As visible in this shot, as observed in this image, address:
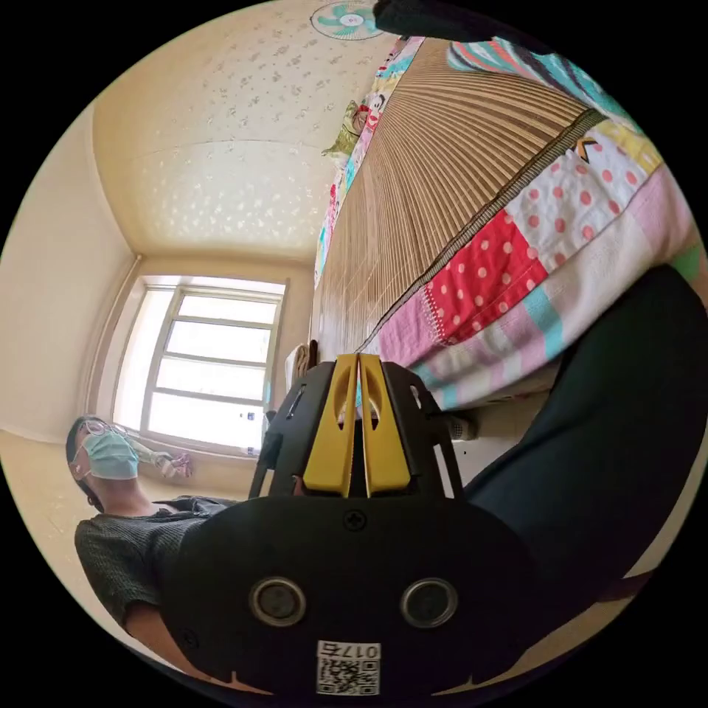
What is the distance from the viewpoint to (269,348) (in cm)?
184.7

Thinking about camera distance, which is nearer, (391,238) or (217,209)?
(391,238)

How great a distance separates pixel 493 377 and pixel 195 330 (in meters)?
2.368

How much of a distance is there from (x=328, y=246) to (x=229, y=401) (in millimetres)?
1515

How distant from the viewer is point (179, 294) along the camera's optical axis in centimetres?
174.3

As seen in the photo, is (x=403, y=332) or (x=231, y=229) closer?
(x=403, y=332)

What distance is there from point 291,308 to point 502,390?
1963mm

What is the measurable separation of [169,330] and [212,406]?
3.159 ft

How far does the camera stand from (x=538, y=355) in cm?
11.1

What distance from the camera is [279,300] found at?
2039 millimetres

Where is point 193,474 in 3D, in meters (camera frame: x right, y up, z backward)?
(-1.314, -0.929, -1.215)

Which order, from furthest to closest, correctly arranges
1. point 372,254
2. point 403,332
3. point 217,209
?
point 217,209 > point 372,254 > point 403,332

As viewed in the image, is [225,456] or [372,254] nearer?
[372,254]

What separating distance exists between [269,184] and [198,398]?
189.6cm

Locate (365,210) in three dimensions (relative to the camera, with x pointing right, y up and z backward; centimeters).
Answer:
(2.6, 38.4, -45.1)

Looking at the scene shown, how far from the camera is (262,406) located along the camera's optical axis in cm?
170.9

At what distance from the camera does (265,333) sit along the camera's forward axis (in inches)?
75.98

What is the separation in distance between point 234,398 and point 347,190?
5.821ft

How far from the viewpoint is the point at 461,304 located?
149mm

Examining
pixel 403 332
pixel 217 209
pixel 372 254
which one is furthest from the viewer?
pixel 217 209

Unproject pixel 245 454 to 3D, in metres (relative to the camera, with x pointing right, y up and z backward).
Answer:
(-0.933, -0.800, -1.498)

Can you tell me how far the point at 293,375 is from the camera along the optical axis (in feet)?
3.175

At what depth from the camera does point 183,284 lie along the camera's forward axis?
1.733 m
